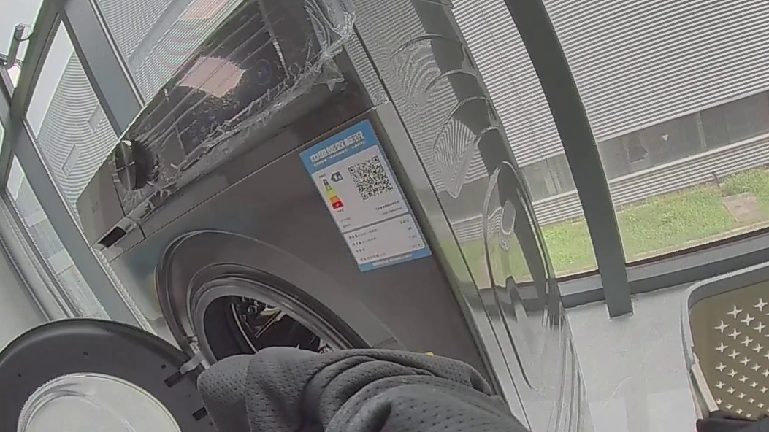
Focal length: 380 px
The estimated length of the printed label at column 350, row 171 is 11 centimeters.
